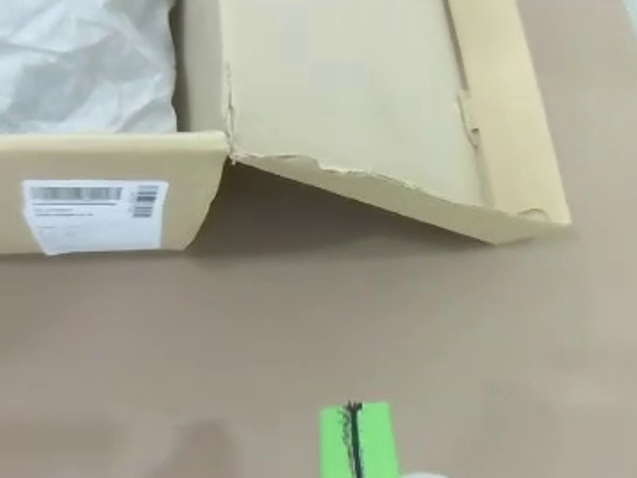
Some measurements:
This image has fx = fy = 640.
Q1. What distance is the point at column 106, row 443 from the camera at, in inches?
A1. 10.4

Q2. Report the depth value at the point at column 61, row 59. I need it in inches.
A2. 9.3

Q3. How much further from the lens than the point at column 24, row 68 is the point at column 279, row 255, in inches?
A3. 3.4

